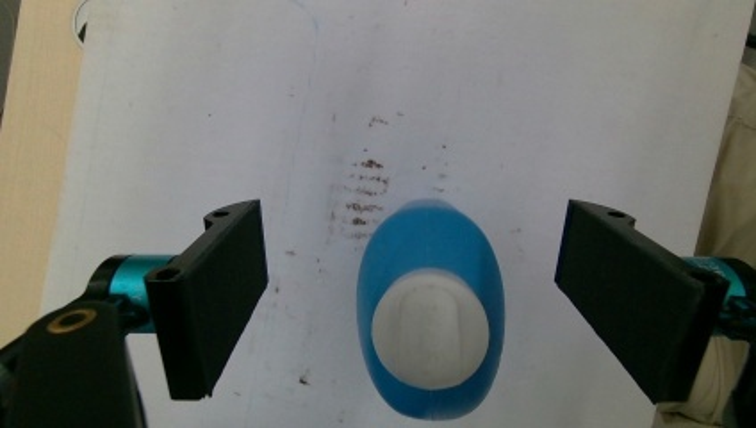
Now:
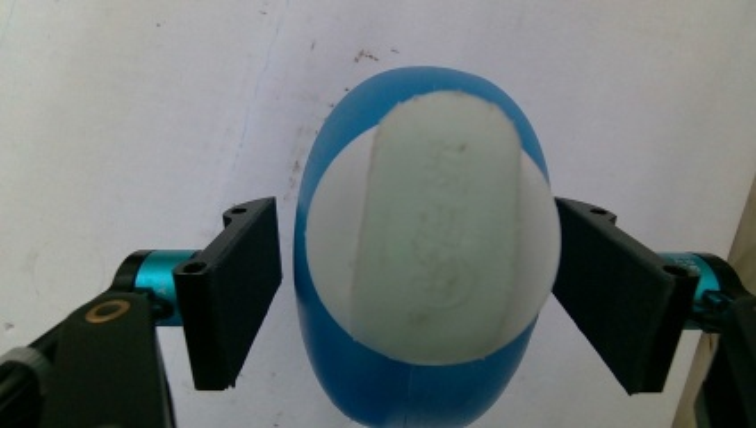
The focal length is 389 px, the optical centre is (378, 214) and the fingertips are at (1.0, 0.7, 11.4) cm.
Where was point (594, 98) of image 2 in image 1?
[569, 135]
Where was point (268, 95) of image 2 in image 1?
[303, 162]
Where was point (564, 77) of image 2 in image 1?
[542, 120]
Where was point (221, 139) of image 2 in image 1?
[270, 201]
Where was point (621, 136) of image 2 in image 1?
[594, 163]
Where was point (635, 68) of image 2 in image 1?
[601, 106]
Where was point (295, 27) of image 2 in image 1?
[317, 104]
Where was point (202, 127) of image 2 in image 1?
[254, 193]
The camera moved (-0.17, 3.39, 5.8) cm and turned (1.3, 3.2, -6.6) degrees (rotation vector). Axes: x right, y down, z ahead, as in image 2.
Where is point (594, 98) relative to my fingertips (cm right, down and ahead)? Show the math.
In image 1: (569, 135)
Lens distortion: small
With the camera's turn undone = (569, 135) rotated by (-1.3, -3.2, 6.6) degrees = (549, 167)
Disparity in y = 167 - 98 = 69 px
Pixels from centre = 167 - 214 = -47 px
Depth = (focal length · move down - pixels from centre · move ahead) / disparity = (389 · 3.39 - (-47) · 5.8) / 69 = (1318.71 - (-272.6)) / 69 = 1591.31 / 69 = 23.1 cm
Right of the camera = (x - centre x) · depth / focal length = (594 - 378) · 23.1 / 389 = 12.8 cm
Down from the camera = (y - centre y) · depth / focal length = (98 - 214) · 23.1 / 389 = -6.9 cm
Offset = (right, down, depth) - fingertips = (12.8, -6.9, 23.1) - (1.0, 0.7, 11.4) = (11.8, -7.6, 11.7) cm
If I closed now, would that point be between the fingertips? no
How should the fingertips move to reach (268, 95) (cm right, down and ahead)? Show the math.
In image 1: (303, 162)
Lens distortion: small
With the camera's turn undone = (303, 162) rotated by (-1.3, -3.2, 6.6) degrees = (287, 161)
Disparity in y = 161 - 95 = 66 px
Pixels from centre = 161 - 214 = -53 px
Depth = (focal length · move down - pixels from centre · move ahead) / disparity = (389 · 3.39 - (-53) · 5.8) / 66 = (1318.71 - (-307.4)) / 66 = 1626.11 / 66 = 24.6 cm
Right of the camera = (x - centre x) · depth / focal length = (268 - 378) · 24.6 / 389 = -7.0 cm
Down from the camera = (y - centre y) · depth / focal length = (95 - 214) · 24.6 / 389 = -7.5 cm
Offset = (right, down, depth) - fingertips = (-7.0, -7.5, 24.6) - (1.0, 0.7, 11.4) = (-8.0, -8.2, 13.2) cm
If I closed now, would that point be between the fingertips? no
